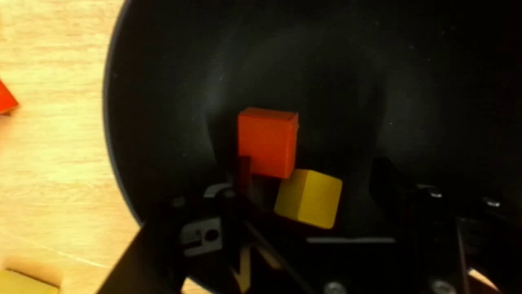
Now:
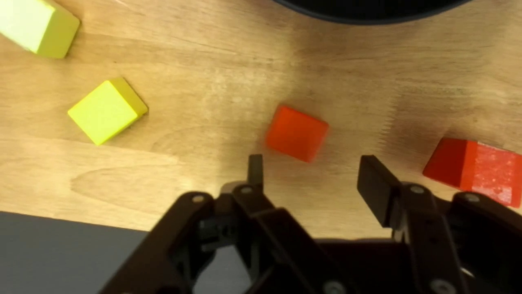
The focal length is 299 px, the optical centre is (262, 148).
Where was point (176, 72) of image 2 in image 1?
out of view
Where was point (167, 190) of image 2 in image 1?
out of view
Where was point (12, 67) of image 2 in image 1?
out of view
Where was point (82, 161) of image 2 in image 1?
out of view
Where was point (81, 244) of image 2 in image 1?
out of view
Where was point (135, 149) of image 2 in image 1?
out of view
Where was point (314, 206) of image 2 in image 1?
out of view
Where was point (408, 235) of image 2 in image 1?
on the gripper
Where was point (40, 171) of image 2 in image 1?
out of view
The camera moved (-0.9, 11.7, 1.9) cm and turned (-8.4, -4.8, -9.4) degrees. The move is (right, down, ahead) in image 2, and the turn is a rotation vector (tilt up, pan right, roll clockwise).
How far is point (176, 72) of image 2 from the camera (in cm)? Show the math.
In image 1: out of view, so can't triangulate
Estimated depth ≈ 19.6 cm
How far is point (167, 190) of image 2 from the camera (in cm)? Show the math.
In image 1: out of view, so can't triangulate
Estimated depth ≈ 22.7 cm
